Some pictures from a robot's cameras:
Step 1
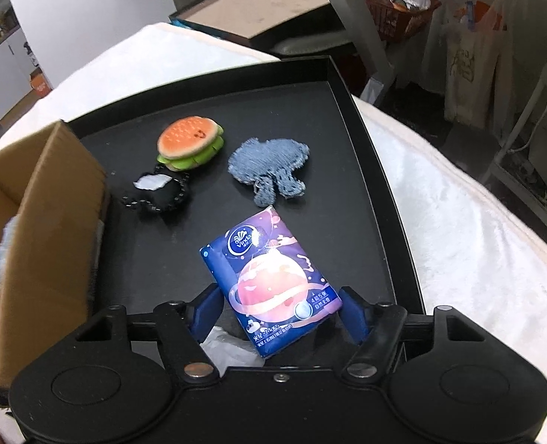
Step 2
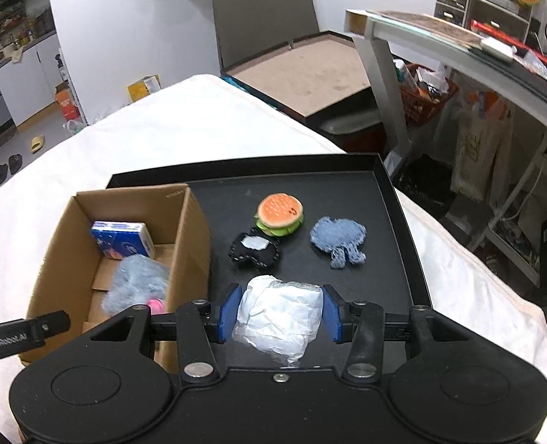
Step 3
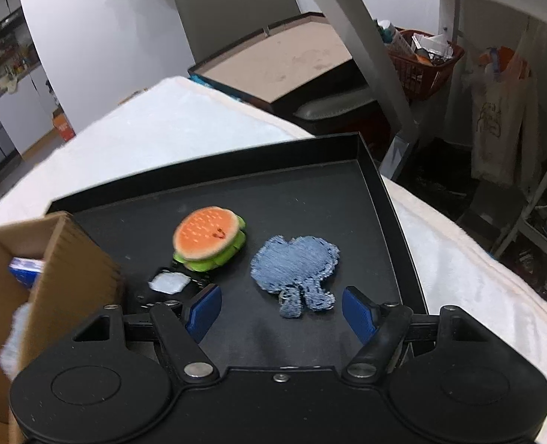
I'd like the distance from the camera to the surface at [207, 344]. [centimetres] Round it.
19
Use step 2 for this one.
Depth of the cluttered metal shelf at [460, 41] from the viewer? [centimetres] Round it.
23
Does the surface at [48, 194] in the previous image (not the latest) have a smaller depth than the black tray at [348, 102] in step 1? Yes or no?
no
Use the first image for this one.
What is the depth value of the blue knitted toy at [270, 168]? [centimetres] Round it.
21
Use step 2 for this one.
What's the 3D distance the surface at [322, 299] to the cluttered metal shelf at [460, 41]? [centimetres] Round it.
35
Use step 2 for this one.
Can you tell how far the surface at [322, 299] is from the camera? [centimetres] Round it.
12
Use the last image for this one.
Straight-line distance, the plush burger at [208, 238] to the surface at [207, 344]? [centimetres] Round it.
8
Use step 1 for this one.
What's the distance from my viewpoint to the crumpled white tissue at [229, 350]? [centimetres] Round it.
14
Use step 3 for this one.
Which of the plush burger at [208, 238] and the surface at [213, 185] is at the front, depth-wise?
plush burger at [208, 238]
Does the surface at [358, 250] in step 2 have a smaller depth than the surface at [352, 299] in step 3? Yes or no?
no
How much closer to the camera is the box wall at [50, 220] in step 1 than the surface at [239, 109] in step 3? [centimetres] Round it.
25
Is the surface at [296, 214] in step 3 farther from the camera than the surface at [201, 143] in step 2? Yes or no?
no
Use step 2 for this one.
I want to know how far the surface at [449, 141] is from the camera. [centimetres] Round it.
69
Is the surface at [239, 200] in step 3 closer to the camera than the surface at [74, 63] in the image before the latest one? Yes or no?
yes
